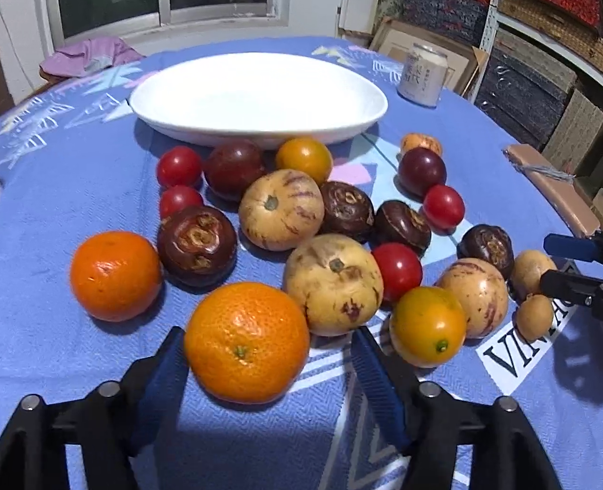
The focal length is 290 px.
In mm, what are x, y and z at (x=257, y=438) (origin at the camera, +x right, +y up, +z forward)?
(-16, -79, 98)

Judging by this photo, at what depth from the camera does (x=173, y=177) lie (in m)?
0.17

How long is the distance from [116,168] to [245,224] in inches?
5.50

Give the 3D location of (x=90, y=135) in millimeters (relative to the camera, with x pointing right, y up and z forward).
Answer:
(-221, 121, 234)

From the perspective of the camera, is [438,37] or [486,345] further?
[438,37]

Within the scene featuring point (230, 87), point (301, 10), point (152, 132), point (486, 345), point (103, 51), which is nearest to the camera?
point (486, 345)

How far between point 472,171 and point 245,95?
260 millimetres

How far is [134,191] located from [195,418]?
159 millimetres

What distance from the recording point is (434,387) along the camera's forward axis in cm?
7.4

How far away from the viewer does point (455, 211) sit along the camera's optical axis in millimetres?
179

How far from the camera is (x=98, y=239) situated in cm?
10.8

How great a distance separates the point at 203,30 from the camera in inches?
40.36

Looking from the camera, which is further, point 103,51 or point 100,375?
point 103,51

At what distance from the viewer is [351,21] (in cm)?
121.7

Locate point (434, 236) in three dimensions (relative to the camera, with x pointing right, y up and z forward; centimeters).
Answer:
(9.4, 0.7, 19.0)

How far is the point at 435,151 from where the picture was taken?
0.22m

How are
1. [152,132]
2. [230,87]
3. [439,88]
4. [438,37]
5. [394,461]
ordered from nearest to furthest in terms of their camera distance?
[394,461] < [152,132] < [230,87] < [439,88] < [438,37]

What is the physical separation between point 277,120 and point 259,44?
1.282 ft

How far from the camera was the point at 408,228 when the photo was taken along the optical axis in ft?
0.51

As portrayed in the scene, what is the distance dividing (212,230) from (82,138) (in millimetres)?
236

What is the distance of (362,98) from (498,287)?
0.823 feet

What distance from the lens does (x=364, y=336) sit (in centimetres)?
10.5

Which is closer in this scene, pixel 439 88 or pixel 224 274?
pixel 224 274
